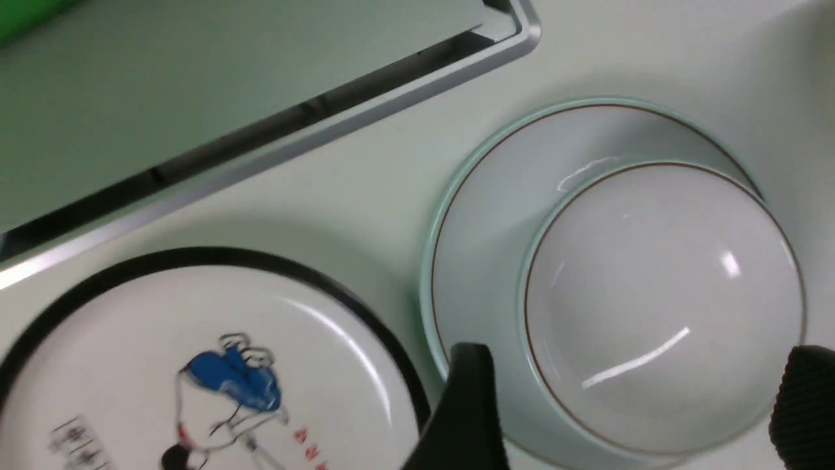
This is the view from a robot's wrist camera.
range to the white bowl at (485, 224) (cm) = 27
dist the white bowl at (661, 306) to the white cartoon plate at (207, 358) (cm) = 21
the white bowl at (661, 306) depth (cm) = 29
